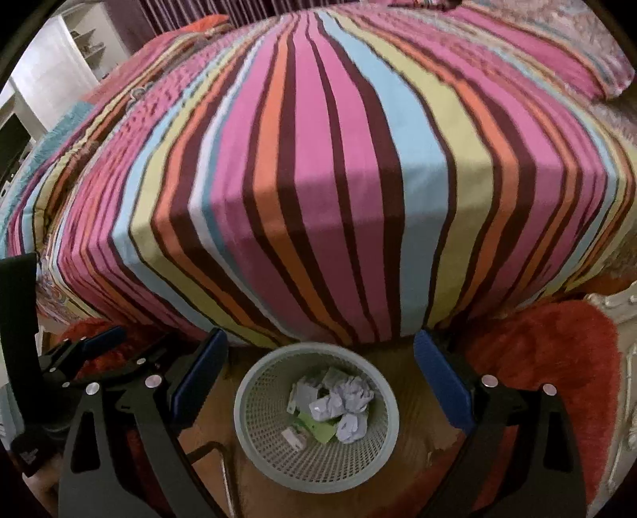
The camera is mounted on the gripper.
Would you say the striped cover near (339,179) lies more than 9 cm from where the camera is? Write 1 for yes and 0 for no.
1
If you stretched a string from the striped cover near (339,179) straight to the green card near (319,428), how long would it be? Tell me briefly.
~46.4 cm
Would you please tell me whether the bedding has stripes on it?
Yes, it does.
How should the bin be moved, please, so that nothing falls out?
Keep it upright by the rim.
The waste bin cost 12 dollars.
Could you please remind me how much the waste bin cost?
12 dollars.
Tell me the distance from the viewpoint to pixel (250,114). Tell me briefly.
18.3 cm from the camera.
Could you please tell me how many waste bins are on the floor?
There is one waste bin on the floor.
